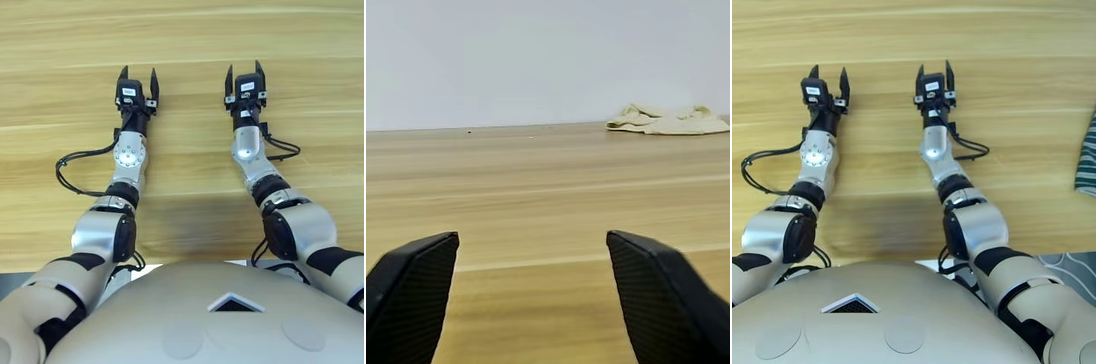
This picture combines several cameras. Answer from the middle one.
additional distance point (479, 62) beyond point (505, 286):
385mm
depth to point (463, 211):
235mm
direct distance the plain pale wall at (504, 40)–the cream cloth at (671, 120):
360mm
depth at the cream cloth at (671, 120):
565mm
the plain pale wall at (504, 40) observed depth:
521mm
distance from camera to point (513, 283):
145mm
